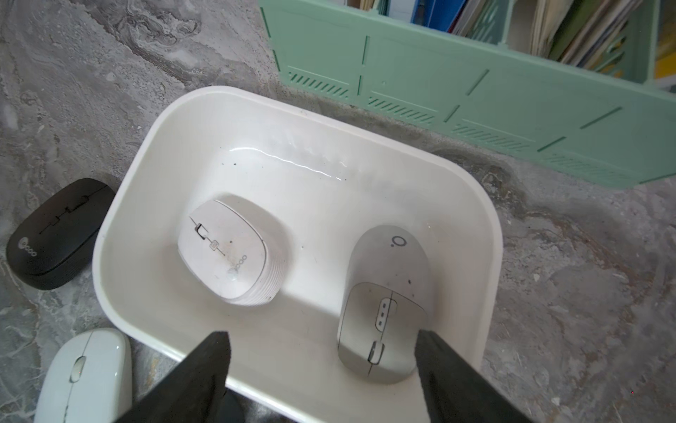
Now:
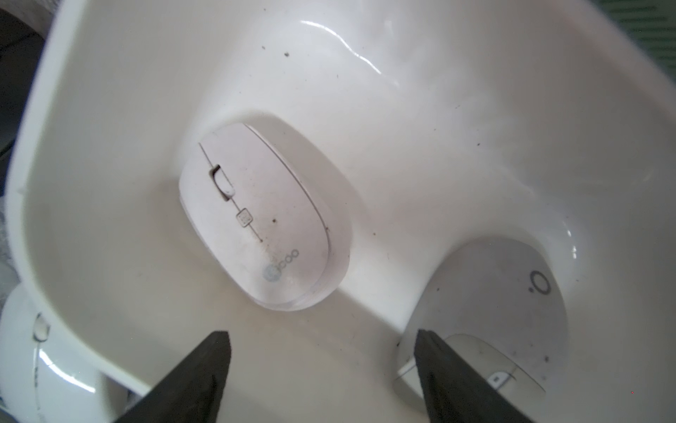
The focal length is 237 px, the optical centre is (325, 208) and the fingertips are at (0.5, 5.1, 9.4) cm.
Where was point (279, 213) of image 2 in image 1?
[233, 237]
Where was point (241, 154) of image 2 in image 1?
[212, 213]
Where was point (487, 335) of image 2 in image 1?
[371, 278]
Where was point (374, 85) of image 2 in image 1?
[283, 166]
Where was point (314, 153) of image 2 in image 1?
[257, 208]
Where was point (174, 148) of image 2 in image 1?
[175, 222]
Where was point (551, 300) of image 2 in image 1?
[406, 248]
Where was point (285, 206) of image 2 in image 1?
[236, 233]
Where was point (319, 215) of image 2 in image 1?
[257, 233]
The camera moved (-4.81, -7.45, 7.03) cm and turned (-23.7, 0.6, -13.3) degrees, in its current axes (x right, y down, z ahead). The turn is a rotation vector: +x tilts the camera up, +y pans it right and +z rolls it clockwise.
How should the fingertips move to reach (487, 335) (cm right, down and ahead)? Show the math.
In image 1: (371, 278)
Lens distortion: small
With the camera's turn undone = (371, 278) rotated by (23.7, -0.6, 13.3) degrees = (361, 187)
Shift in y = 187 - 335 = -148 px
Pixels from centre = 187 - 208 = -21 px
Depth = (focal length * move down - pixels from centre * move ahead) / shift = (237 * (-7.45) - (-21) * 7.03) / (-148) = (-1765.65 - (-147.63)) / (-148) = -1618.02 / (-148) = 10.9 cm
Right of the camera ~ 7.5 cm
Down from the camera ~ 5.4 cm
Offset = (right, down, depth) - fingertips = (7.5, 5.4, 10.9) - (0.5, 5.1, 9.4) = (7.0, 0.3, 1.5) cm
Between the fingers? no
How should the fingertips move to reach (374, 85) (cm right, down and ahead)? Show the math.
In image 1: (283, 166)
Lens distortion: small
With the camera's turn undone = (283, 166) rotated by (23.7, -0.6, 13.3) degrees = (298, 39)
Shift in x = 298 - 374 = -76 px
Pixels from centre = 298 - 325 = -27 px
Depth = (focal length * move right - pixels from centre * move ahead) / shift = (237 * (-4.81) - (-27) * 7.03) / (-76) = (-1139.97 - (-189.81)) / (-76) = -950.16 / (-76) = 12.5 cm
Right of the camera ~ 2.6 cm
Down from the camera ~ -6.1 cm
Offset = (right, down, depth) - fingertips = (2.6, -6.1, 12.5) - (0.5, 5.1, 9.4) = (2.1, -11.2, 3.1) cm
Between the fingers? no
